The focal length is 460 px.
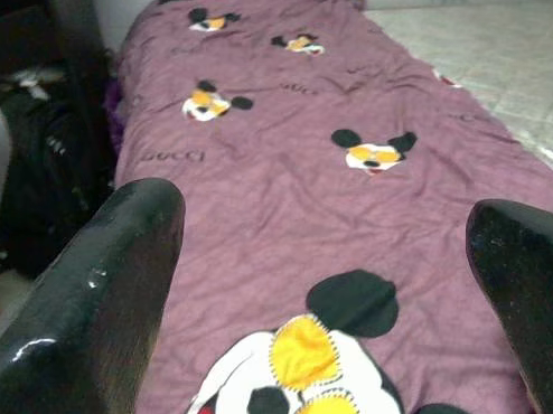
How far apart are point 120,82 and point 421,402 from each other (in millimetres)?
1044

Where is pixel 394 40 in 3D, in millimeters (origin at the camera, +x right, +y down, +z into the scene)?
(298, -421, 1117)

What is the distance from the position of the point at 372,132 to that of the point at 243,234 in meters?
0.323

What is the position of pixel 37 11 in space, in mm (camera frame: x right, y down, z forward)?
(-478, -392, 914)

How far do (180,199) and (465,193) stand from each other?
1.997ft

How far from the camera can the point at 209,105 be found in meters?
0.863

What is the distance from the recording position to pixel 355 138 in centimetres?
77.0

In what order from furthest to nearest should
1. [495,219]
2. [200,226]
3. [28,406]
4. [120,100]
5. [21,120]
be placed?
1. [120,100]
2. [21,120]
3. [200,226]
4. [495,219]
5. [28,406]

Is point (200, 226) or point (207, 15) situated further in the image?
point (207, 15)

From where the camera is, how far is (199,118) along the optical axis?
2.744ft

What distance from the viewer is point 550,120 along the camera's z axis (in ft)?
2.747

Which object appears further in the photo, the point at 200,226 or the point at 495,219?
the point at 200,226

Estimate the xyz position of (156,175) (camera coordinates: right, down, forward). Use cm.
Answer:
(-18.6, -5.0, 71.4)

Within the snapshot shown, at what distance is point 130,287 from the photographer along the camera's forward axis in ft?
0.240

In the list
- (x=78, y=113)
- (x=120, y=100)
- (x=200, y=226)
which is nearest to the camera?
(x=200, y=226)

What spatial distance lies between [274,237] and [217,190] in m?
0.132

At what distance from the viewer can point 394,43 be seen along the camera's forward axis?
3.634 feet

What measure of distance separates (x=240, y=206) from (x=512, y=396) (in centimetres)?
39.0

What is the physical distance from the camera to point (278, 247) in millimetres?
578

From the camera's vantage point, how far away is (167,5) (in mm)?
1198

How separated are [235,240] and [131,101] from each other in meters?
0.493

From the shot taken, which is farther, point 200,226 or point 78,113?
point 78,113

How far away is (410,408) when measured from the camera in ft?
1.332
